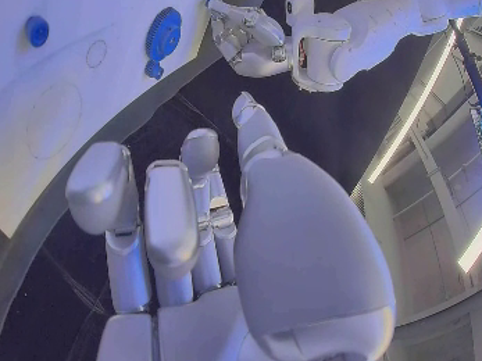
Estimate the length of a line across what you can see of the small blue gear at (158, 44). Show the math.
Real size ≈ 7.5 cm
Endpoints: (146, 70), (175, 11)
Size in the image = √((175 - 146)² + (70 - 11)²) = 66 px
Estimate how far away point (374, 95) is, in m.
1.023
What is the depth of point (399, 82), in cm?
98.6
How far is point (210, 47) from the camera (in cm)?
43.0
